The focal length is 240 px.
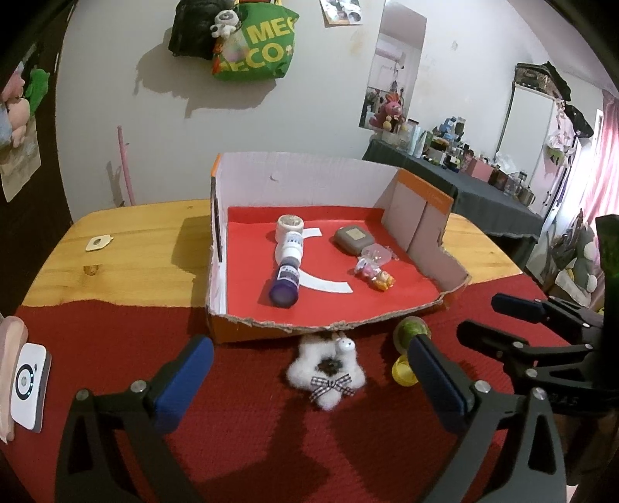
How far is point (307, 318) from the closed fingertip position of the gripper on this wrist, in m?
0.090

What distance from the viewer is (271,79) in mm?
836

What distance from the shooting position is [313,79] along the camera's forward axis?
0.879m

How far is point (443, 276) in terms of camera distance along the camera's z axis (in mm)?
276

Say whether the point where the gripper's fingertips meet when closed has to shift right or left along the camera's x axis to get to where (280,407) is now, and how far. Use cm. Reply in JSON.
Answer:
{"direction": "left", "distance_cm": 2.2}

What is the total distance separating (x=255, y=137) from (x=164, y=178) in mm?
521

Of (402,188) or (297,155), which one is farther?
(402,188)

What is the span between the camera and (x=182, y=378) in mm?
74

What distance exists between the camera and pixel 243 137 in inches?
39.49

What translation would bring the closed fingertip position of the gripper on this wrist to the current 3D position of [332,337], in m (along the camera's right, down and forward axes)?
(0.020, 0.024, 0.064)

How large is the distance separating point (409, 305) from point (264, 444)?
20.4cm

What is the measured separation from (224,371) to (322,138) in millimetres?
1218

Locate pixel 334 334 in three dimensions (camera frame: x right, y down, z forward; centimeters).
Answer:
(2.1, 5.7, 19.8)

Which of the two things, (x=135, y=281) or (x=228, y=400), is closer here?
(x=228, y=400)

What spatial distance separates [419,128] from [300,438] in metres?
1.277

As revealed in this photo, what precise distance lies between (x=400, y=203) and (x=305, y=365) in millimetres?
297

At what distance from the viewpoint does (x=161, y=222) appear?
1.080ft

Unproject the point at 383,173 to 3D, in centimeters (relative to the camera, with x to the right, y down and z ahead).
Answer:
(11.9, -15.1, 34.5)

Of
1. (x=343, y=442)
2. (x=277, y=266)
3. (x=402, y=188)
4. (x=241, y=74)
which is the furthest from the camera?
(x=241, y=74)

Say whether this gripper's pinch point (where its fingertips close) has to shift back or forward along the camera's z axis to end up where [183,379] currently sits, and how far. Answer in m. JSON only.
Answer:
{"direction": "back", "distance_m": 0.056}

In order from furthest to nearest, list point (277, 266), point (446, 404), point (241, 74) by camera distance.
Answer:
1. point (241, 74)
2. point (277, 266)
3. point (446, 404)

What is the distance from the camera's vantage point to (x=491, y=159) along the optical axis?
1.358 metres

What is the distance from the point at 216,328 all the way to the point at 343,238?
0.691 ft

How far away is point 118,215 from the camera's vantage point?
0.328 metres

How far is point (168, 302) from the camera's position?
0.710 feet

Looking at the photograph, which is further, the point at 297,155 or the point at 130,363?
the point at 297,155

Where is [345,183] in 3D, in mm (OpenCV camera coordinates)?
(55, -130, 345)
